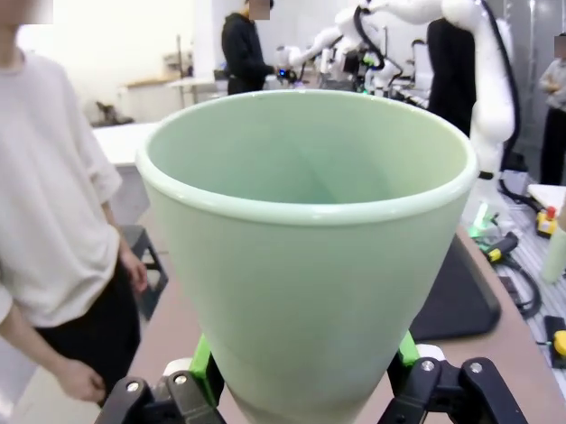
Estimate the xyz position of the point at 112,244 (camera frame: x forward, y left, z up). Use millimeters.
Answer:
(660, 377, -70)

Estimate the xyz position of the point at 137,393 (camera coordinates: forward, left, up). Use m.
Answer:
(0.081, 0.043, -0.054)

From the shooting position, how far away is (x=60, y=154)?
1.707 ft

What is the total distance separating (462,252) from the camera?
0.573m

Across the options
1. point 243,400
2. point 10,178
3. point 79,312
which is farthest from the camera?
point 79,312

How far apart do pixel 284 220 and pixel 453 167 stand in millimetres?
53

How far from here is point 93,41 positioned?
3.903 m

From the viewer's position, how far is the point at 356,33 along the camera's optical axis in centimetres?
93.5

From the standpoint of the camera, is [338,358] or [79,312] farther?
[79,312]

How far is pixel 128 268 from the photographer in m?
0.772

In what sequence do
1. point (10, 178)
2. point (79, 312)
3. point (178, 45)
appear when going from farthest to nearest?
point (178, 45), point (79, 312), point (10, 178)

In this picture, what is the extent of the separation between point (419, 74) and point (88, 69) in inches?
179.91

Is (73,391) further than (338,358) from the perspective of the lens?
Yes

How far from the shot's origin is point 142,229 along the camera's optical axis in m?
1.482

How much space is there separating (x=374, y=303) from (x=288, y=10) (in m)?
5.319

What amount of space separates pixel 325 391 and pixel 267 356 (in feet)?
0.080

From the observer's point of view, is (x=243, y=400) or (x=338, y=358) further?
(x=243, y=400)

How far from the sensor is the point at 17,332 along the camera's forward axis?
414 millimetres

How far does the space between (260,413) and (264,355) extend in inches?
1.83

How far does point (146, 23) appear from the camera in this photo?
149.30 inches

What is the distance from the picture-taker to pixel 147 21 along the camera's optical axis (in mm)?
3779

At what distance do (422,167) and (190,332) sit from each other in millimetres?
433

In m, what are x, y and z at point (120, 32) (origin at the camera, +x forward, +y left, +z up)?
(3.848, 2.339, 2.605)
